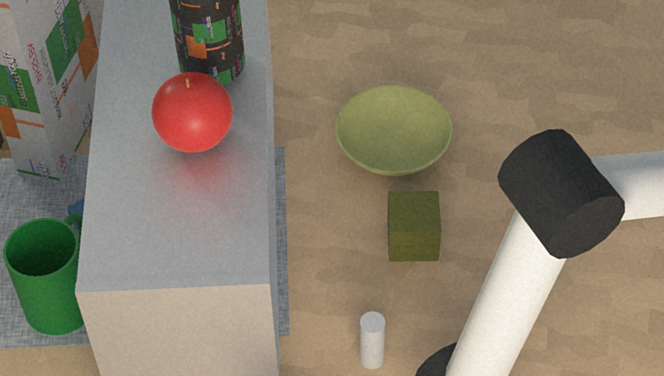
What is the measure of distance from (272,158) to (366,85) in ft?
0.576

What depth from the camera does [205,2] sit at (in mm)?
1225

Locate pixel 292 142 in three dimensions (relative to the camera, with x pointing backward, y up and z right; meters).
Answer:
(-1.563, 0.056, -0.049)

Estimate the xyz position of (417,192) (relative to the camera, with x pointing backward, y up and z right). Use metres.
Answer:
(-1.438, -0.005, 0.097)

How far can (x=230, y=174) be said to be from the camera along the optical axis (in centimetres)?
124.8

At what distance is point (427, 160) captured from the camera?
1524 mm

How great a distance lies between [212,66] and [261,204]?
6.48 inches

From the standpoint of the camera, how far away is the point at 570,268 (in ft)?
4.722

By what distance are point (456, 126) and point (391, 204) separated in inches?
7.71

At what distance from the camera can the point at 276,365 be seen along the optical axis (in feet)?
4.197

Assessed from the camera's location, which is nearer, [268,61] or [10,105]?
[10,105]

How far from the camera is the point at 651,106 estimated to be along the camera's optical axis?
1592mm

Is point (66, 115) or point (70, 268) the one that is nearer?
point (70, 268)

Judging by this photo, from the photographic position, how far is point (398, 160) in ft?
5.043

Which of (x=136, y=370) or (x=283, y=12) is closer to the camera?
(x=136, y=370)

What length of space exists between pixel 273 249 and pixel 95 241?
294 mm

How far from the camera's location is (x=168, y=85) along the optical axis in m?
1.229
